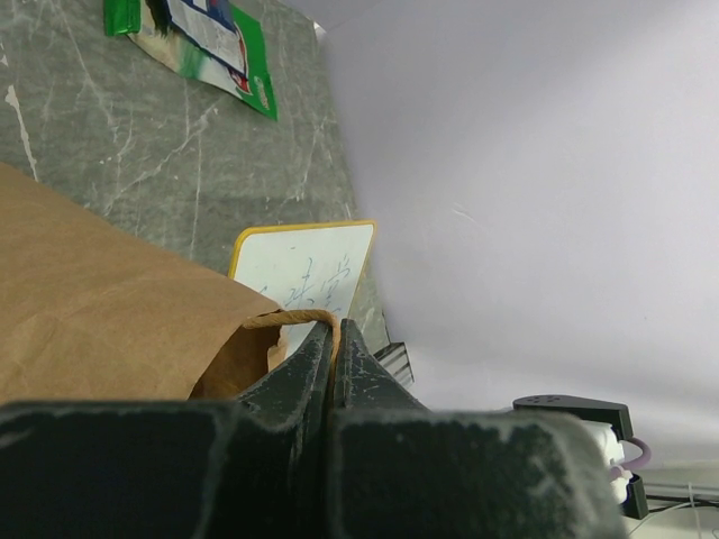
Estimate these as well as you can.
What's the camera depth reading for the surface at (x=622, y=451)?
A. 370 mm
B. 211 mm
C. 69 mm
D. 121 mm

A

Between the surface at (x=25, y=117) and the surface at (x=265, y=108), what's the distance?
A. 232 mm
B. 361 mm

B

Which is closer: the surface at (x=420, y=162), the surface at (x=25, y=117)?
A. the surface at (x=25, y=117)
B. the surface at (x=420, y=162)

A

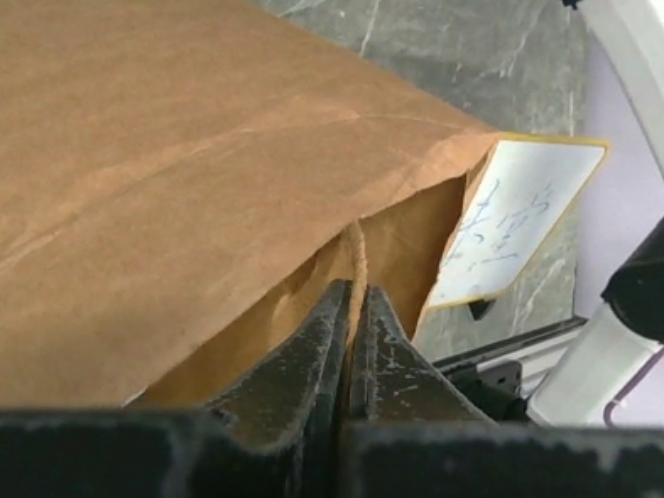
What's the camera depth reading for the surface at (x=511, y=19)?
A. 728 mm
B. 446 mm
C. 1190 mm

A

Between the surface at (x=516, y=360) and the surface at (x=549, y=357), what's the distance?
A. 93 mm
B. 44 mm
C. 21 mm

A

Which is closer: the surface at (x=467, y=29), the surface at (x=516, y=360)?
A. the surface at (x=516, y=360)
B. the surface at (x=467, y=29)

B

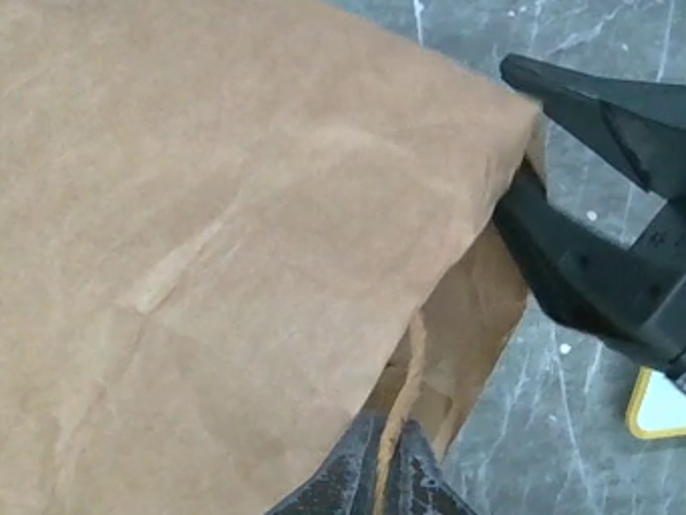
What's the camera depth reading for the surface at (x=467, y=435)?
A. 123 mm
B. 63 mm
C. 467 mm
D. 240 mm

C

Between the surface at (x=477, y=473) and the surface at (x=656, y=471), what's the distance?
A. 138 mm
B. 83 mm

A

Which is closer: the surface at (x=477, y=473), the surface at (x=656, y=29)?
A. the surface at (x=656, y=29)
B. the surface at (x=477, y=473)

B

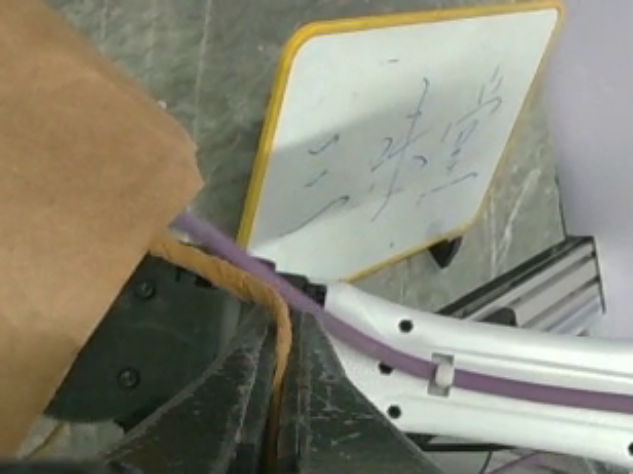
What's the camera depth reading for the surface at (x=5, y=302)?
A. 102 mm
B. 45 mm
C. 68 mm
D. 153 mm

D

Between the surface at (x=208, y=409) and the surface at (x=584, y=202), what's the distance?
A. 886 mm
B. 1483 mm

A

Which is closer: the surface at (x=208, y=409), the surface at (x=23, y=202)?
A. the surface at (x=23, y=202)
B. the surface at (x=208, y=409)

B

